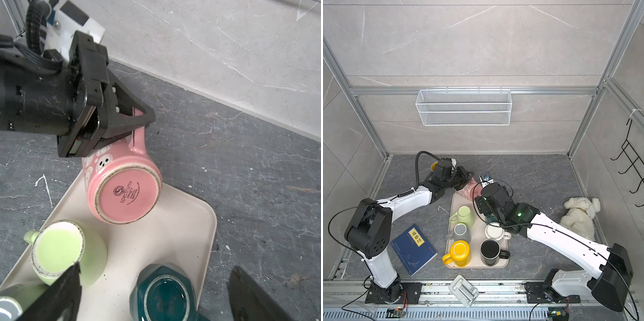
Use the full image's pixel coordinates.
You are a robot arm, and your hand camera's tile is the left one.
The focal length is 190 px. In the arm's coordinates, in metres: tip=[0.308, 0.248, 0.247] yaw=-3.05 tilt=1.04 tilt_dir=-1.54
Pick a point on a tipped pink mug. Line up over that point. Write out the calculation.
Tipped pink mug: at (124, 185)
Where the gripper would land: (146, 285)
Error right in the picture ≈ -0.029 m
Error up in the picture ≈ 0.079 m
Picture right, in the arm's axes = (cos(yaw), sin(yaw)) = (cos(-3.05), sin(-3.05)) = (-0.996, -0.091)
Picture up, in the arm's axes = (-sin(yaw), cos(yaw)) = (0.091, -0.996)
Move = error right · picture right + error up · picture up = -0.029 · (-0.996, -0.091) + 0.079 · (0.091, -0.996) = (0.036, -0.076) m
New position = tip + move = (0.308, 0.248) + (0.036, -0.076) = (0.344, 0.172) m
Length of the move = √(0.036² + (-0.076)²) = 0.084 m
Lined up already (within 0.02 m)? 0.084 ≥ 0.02, so no
